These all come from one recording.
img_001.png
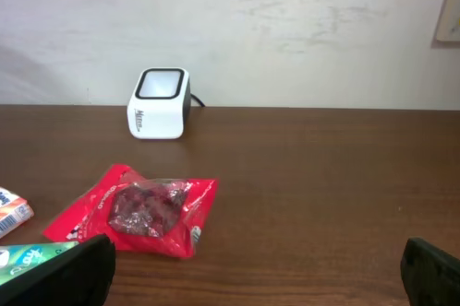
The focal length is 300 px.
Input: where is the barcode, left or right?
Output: Left.
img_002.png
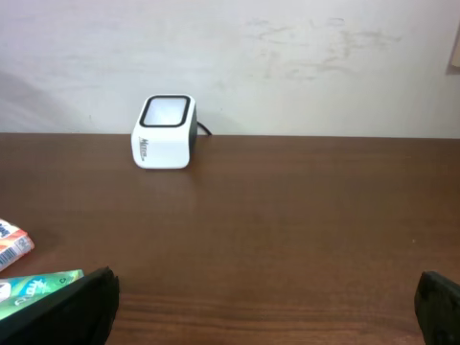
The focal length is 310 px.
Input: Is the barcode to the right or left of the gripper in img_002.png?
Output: Left.
